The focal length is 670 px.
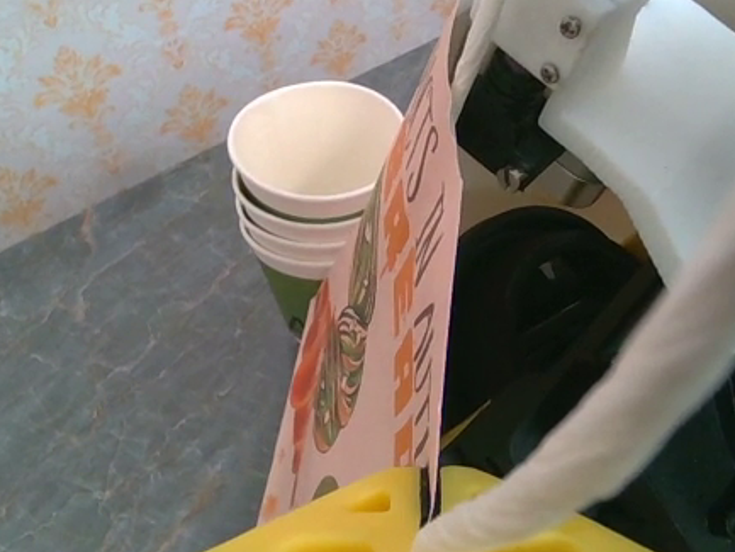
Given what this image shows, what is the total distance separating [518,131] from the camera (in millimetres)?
115

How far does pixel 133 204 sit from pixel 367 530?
49.3cm

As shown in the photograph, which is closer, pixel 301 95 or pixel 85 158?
pixel 301 95

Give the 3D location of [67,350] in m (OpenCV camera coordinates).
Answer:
(-0.192, 0.048, 0.446)

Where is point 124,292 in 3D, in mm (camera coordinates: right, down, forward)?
(-166, 11, 473)

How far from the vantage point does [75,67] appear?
1.480 feet

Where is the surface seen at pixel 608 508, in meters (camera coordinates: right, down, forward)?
(0.044, 0.042, 0.119)

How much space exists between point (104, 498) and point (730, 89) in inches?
14.84

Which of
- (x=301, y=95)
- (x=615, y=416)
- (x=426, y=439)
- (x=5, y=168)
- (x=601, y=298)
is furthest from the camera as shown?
(x=5, y=168)

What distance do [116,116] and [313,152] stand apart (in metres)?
0.230

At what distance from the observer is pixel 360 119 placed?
34.0cm

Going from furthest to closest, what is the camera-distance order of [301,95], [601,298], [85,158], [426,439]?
[85,158], [301,95], [601,298], [426,439]

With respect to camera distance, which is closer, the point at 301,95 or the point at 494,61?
the point at 494,61

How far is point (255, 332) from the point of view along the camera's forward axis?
45.0 centimetres

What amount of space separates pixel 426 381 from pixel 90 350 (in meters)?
0.394

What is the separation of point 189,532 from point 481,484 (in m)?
0.328

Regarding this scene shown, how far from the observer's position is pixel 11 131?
450mm

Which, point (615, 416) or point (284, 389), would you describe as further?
point (284, 389)

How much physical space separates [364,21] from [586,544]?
579 mm

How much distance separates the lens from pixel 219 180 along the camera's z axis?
1.769 feet

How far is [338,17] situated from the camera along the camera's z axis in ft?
1.861

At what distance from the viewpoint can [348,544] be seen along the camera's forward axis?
7.2cm

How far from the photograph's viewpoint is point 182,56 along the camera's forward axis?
0.497m
